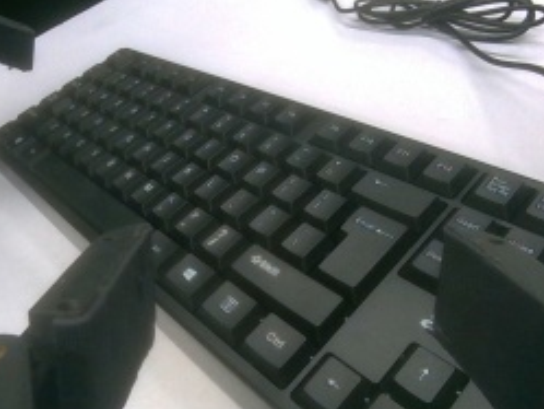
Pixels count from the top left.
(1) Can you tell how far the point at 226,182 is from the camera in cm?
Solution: approximately 22.0 cm
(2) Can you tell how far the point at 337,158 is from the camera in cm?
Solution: approximately 21.4 cm
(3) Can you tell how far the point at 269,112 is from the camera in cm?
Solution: approximately 25.3 cm
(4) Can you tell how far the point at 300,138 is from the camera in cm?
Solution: approximately 23.7 cm
